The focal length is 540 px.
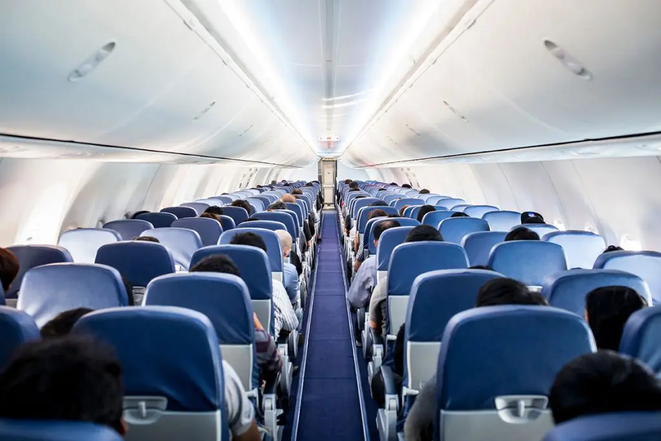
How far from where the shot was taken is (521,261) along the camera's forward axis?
4.28m

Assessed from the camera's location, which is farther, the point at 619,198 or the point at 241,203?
the point at 241,203

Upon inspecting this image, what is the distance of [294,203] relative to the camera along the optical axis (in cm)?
1046

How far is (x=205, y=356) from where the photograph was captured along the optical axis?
2033 mm

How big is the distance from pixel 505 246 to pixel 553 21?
5.96 feet

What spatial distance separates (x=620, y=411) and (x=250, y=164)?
1662 cm

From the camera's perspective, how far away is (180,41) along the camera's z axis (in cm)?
392

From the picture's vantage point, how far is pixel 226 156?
1173cm

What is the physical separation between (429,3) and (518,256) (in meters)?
2.19

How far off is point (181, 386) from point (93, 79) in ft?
7.62

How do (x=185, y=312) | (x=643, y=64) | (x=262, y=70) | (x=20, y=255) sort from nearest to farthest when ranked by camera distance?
1. (x=185, y=312)
2. (x=643, y=64)
3. (x=20, y=255)
4. (x=262, y=70)

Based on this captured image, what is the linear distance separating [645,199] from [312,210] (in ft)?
30.6

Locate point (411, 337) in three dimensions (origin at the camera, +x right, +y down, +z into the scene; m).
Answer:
(0.45, 0.65, 3.02)

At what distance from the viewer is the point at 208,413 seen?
213 cm

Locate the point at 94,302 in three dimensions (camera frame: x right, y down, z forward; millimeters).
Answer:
(-1431, 497, 3295)

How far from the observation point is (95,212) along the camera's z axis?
355 inches

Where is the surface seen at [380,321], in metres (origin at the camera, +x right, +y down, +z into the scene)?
(0.43, 0.88, 4.71)

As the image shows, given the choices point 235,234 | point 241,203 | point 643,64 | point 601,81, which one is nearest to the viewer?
point 643,64

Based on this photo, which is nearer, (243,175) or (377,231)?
(377,231)

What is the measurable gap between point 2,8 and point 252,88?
4774 mm

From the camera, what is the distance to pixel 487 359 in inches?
80.2

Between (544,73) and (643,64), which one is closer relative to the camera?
(643,64)

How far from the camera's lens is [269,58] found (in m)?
6.57
